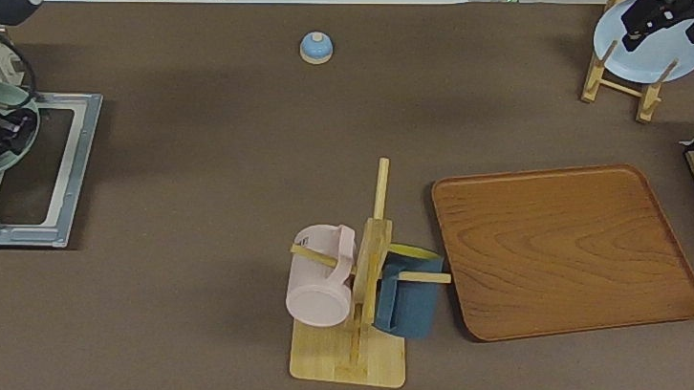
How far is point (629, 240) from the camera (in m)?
0.941
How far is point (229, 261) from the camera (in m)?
0.914
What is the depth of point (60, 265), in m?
0.902
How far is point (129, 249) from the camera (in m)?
0.921
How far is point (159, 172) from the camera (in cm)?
99.9
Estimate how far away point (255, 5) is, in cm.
124.0
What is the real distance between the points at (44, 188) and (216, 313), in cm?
36.2
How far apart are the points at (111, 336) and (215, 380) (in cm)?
16.5
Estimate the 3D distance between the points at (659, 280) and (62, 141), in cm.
99.1
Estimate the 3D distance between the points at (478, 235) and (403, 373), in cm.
24.9
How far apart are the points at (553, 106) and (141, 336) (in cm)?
81.3
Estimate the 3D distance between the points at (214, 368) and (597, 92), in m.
0.833
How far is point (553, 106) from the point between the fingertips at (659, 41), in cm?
32.9
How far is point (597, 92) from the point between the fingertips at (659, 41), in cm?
34.0
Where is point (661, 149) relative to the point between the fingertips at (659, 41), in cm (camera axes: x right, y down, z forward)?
17.1, 15.7, 27.4
